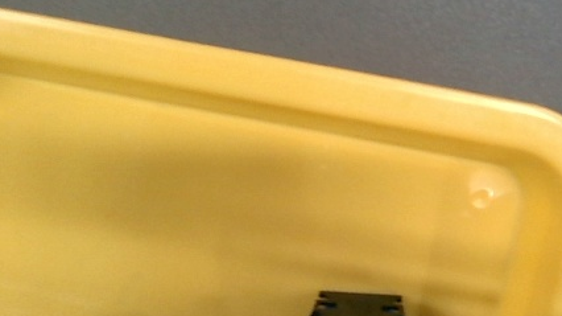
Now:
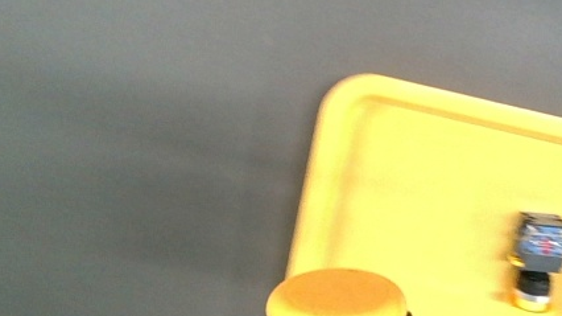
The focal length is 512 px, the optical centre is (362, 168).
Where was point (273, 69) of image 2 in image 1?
out of view
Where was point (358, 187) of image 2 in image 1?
out of view
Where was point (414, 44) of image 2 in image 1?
out of view
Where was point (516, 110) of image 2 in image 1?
[240, 59]
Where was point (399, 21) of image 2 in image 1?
out of view
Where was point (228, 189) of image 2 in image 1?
out of view
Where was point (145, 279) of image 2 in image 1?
out of view
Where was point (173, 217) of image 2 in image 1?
out of view
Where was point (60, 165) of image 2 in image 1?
out of view
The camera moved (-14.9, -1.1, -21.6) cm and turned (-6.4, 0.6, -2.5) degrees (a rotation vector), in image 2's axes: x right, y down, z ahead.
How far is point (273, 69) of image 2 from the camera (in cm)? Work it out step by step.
Match in image 1: out of view, so can't triangulate
Estimated depth: about 39.3 cm
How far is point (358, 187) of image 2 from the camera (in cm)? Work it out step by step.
Match in image 1: out of view, so can't triangulate
Estimated depth: about 41.4 cm
